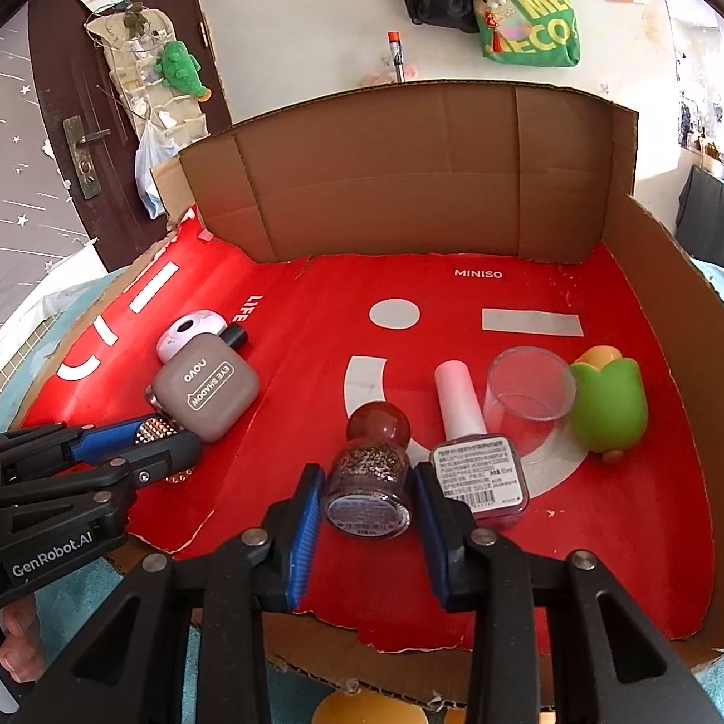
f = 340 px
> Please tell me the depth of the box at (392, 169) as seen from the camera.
21.0 cm
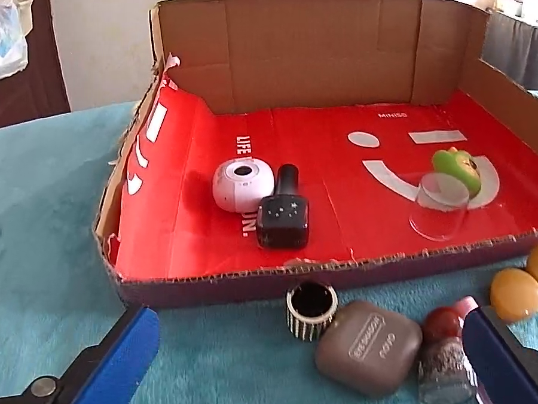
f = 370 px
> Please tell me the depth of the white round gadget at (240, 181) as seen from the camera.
26.2 cm
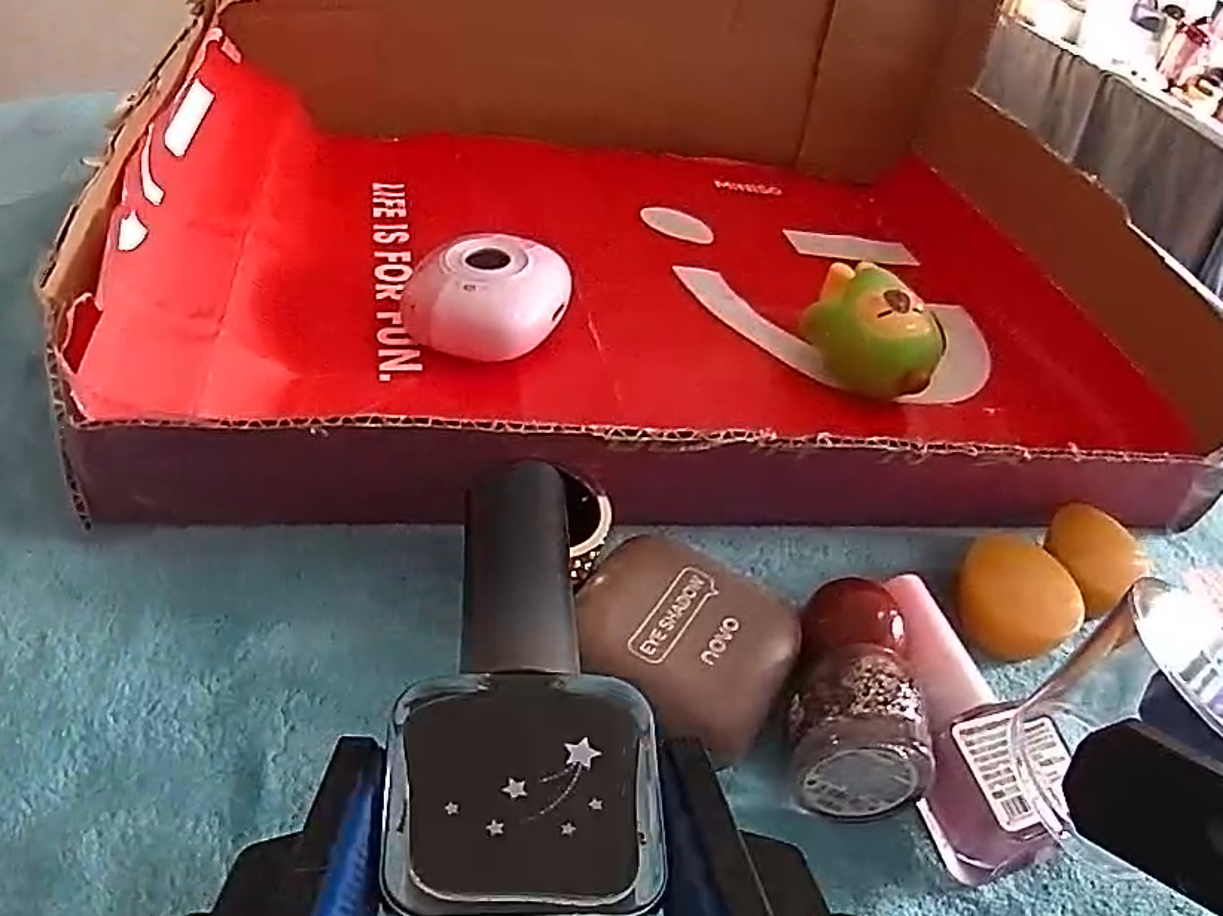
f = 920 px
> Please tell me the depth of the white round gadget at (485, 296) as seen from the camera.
25.8 cm
